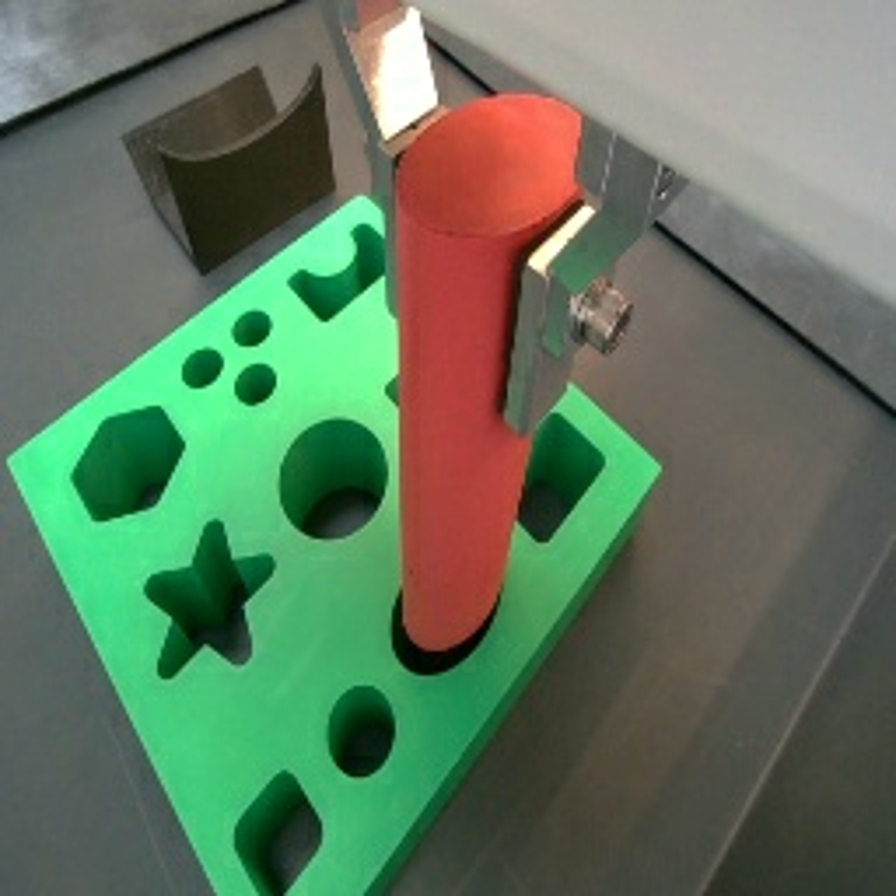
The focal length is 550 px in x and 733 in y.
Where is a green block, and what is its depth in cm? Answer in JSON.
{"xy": [183, 505], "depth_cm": 25.3}
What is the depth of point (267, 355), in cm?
29.3
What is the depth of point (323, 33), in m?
0.544
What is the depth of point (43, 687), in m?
0.266
